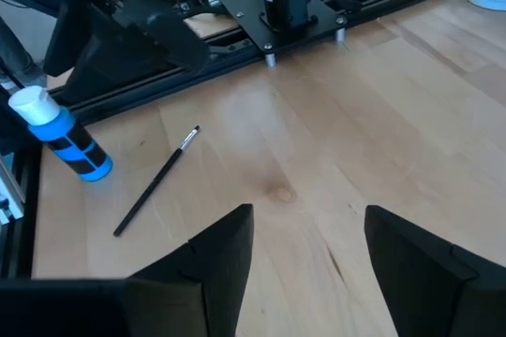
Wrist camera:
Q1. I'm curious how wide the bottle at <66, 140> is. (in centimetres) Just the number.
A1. 3.4

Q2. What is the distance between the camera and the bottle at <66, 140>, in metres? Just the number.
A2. 0.270

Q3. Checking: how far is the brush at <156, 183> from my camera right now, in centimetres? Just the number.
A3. 29.9

